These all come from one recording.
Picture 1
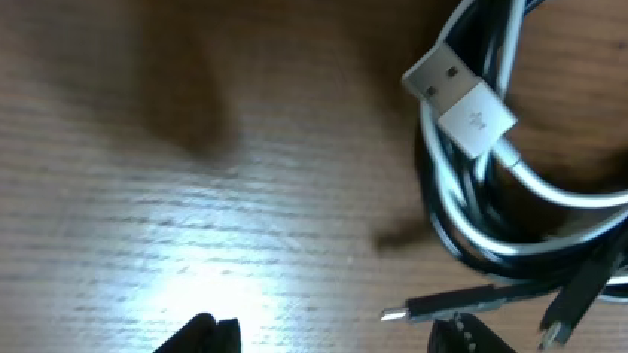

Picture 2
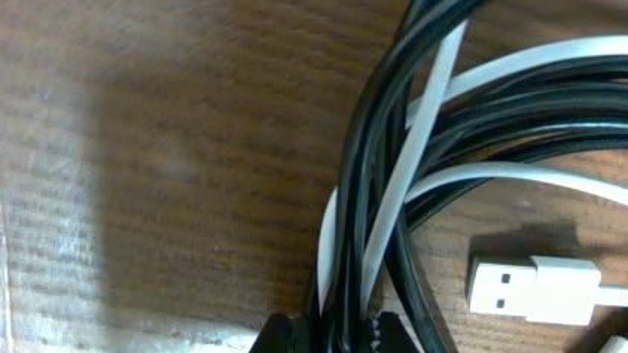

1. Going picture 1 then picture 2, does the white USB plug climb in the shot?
No.
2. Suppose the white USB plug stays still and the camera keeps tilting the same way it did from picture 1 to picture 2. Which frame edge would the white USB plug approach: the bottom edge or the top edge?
The bottom edge.
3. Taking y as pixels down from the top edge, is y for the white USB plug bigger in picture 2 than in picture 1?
Yes.
